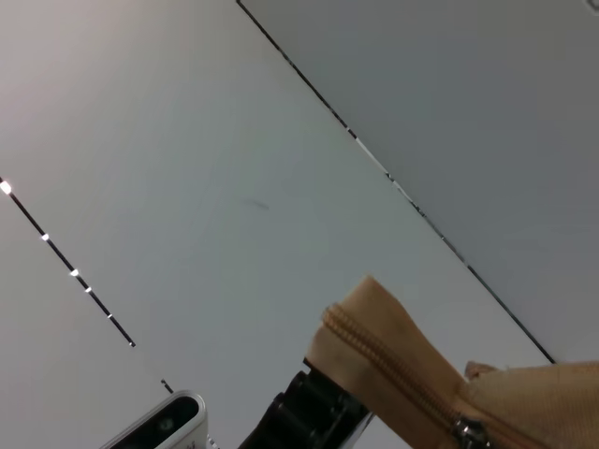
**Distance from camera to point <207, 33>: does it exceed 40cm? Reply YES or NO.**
YES.

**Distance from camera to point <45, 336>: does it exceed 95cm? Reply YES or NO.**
NO.

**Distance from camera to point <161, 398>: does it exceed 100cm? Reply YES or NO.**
NO.

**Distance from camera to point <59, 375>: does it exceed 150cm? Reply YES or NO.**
NO.

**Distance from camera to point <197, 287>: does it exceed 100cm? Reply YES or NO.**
NO.

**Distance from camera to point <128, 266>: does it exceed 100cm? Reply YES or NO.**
NO.

